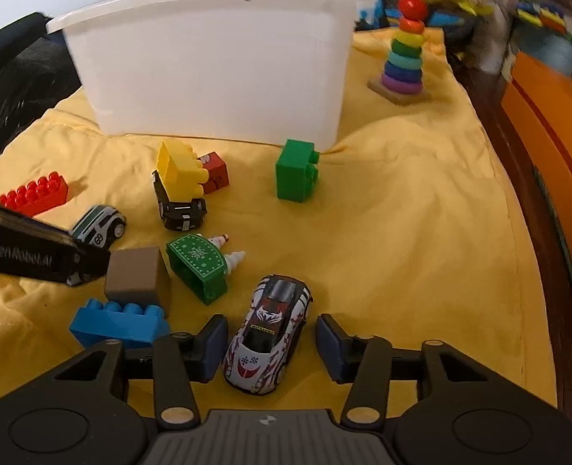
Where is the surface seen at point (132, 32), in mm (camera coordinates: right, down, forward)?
(-115, -156, 188)

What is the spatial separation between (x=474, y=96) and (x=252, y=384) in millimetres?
501

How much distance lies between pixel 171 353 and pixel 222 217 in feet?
0.46

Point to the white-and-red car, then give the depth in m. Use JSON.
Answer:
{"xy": [267, 333], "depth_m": 0.143}

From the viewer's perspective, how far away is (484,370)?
6.6 cm

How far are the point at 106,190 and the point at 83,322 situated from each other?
0.14 metres

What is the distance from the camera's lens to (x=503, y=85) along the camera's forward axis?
47.5cm

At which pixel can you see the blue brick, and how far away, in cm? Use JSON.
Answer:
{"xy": [119, 322], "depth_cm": 13.3}

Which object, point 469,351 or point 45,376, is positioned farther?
point 469,351

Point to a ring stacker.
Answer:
(403, 54)

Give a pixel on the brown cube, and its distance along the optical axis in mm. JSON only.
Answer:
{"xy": [136, 275], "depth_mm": 150}

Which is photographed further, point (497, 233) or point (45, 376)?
point (497, 233)

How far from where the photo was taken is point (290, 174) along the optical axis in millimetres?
206

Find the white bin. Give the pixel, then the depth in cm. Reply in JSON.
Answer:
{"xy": [212, 57], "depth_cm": 20.3}

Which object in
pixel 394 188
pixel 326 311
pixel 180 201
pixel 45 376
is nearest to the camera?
pixel 45 376

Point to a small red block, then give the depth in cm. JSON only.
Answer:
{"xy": [214, 171], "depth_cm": 22.1}

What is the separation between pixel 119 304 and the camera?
14.7 cm

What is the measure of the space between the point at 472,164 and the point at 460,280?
0.13 metres

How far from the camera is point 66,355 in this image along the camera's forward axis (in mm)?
141

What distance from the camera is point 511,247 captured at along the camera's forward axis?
0.627ft

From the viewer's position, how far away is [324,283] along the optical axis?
0.585ft

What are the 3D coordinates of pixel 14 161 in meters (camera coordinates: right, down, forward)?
(-0.323, -0.092, 0.268)

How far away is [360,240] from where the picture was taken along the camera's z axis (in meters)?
0.20
